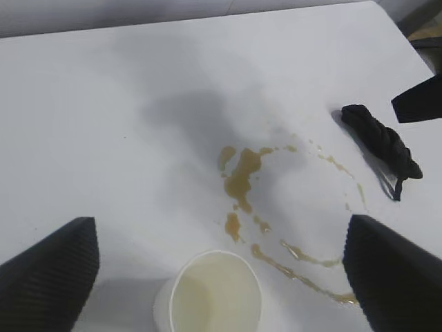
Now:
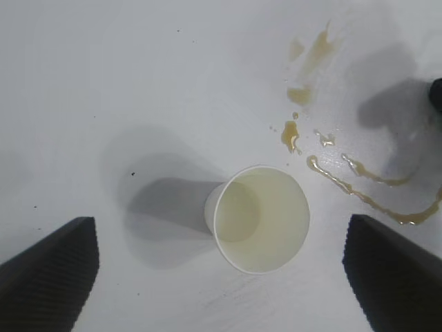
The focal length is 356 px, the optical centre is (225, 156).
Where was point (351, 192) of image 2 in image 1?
[294, 276]
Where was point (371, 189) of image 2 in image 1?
[311, 272]
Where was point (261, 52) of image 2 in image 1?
[199, 153]
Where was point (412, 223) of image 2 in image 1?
[351, 302]
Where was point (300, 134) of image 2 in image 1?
[241, 224]
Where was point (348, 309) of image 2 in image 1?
out of view
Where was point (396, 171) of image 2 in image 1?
[329, 252]
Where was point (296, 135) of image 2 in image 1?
[238, 225]
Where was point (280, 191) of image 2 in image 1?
[232, 277]
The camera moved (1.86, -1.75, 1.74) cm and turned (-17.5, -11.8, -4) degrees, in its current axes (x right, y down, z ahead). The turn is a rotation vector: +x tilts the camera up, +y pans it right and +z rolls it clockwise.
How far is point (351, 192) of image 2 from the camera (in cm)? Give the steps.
In image 1: (294, 276)
Lens distortion: small
Corrected for the turn = (294, 276) rotated by (17.5, 11.8, 4) degrees = (363, 173)
Shift in y = 173 − 192 = -19 px
Pixels from centre = 173 − 156 = 17 px
Depth = (focal length × move down − pixels from centre × move ahead) / shift = (356 × (-1.75) − 17 × 1.74) / (-19) = (-623 − 29.58) / (-19) = -652.58 / (-19) = 34.3 cm
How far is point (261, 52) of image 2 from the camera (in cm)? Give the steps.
In image 1: (199, 153)
Lens distortion: small
Corrected for the turn = (199, 153) rotated by (17.5, 11.8, 4) degrees = (278, 40)
Shift in x = 278 − 261 = 17 px
Pixels from centre = 278 − 225 = 53 px
Depth = (focal length × move right − pixels from centre × move ahead) / shift = (356 × 1.86 − 53 × 1.74) / 17 = (662.16 − 92.22) / 17 = 569.94 / 17 = 33.5 cm
